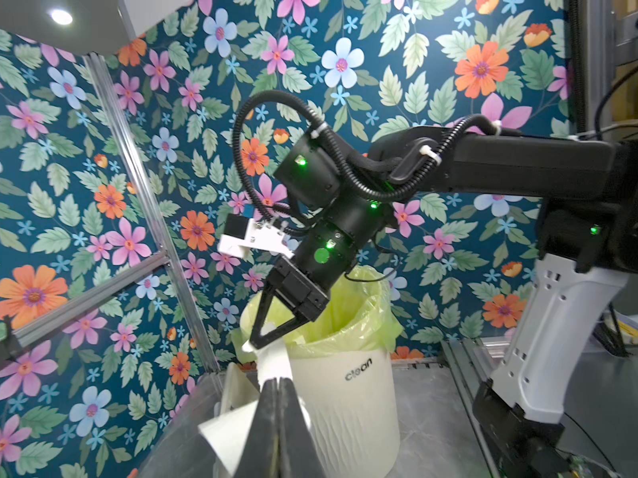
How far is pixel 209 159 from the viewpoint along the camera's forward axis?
699 millimetres

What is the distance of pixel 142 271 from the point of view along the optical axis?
2.202ft

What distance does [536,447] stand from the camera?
361mm

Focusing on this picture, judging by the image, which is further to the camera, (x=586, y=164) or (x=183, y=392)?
(x=183, y=392)

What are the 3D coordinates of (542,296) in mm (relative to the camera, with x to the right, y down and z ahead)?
(264, 65, 360)

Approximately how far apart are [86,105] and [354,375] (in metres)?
0.873

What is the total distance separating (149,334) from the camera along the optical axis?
677 mm

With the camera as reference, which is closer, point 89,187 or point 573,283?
point 573,283

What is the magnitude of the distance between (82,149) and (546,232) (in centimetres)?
90.9

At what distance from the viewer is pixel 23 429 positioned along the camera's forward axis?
0.399m

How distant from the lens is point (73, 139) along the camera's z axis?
1.899 feet

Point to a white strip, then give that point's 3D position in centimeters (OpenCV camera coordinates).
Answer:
(274,363), at (-5.0, 12.9, 28.9)

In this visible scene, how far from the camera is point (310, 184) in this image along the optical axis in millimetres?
274

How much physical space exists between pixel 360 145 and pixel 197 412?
79.1 centimetres

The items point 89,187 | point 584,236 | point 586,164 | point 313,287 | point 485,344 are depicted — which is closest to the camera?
point 313,287

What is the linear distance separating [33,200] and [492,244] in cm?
99.5

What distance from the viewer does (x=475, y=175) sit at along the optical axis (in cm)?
28.3

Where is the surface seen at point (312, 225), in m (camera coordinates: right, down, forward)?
(-0.009, -0.013, 0.298)
